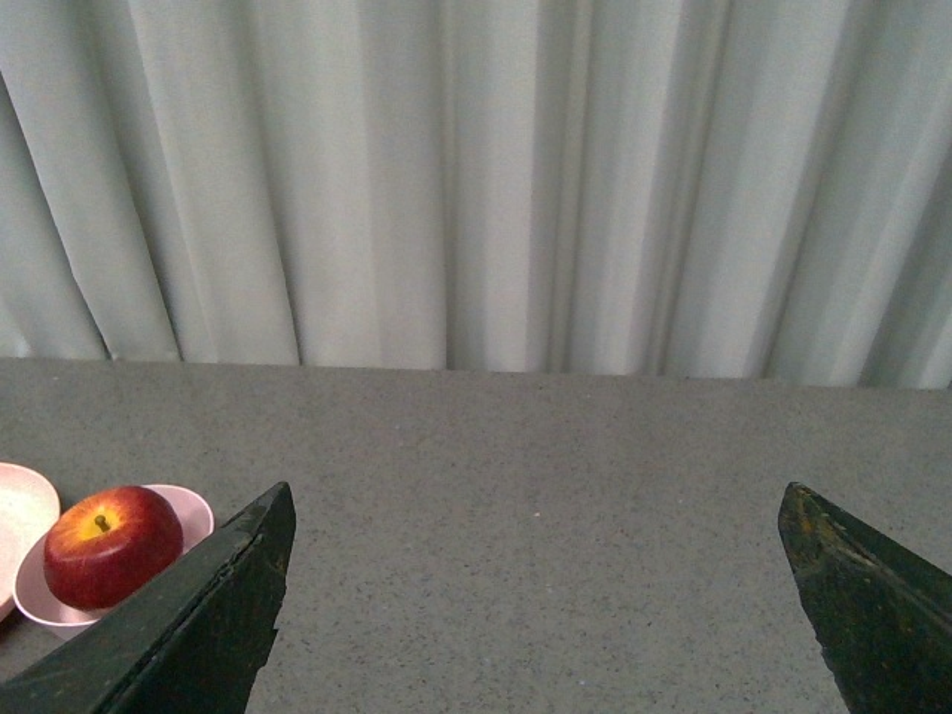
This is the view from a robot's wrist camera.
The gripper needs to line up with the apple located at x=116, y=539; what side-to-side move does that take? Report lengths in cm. Just about 23.5 centimeters left.
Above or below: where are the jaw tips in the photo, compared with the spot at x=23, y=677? The jaw tips appear above the spot at x=23, y=677 in the photo.
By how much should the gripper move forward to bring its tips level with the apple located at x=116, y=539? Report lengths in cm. Close to 18.8 centimeters.
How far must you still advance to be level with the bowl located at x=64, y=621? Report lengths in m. Approximately 0.172 meters.
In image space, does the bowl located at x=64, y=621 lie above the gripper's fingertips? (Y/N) N.
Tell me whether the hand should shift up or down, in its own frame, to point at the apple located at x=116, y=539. It's down.
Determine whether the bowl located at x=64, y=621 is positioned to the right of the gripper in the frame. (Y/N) N
